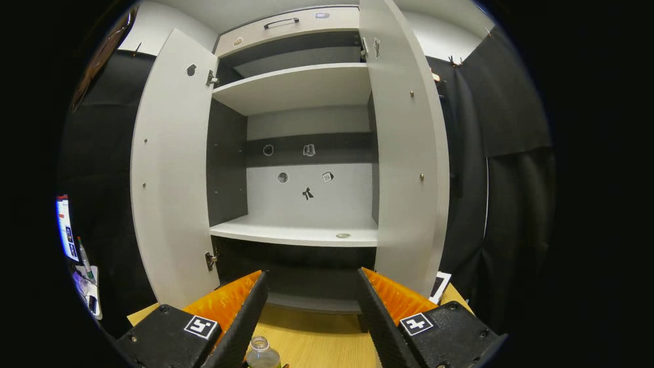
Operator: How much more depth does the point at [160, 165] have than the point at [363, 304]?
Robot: Close to 21.6 centimetres.
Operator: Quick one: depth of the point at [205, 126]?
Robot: I'd say 48.4 centimetres.
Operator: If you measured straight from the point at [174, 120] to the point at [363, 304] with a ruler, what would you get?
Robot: It comes to 54.6 centimetres.
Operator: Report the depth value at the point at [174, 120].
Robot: Around 35.3 centimetres.
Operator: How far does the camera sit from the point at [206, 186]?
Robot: The depth is 50.7 centimetres.
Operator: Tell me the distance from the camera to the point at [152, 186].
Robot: I'd estimate 30.3 centimetres.
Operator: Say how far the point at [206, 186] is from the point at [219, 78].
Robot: Roughly 42.1 centimetres in a straight line.
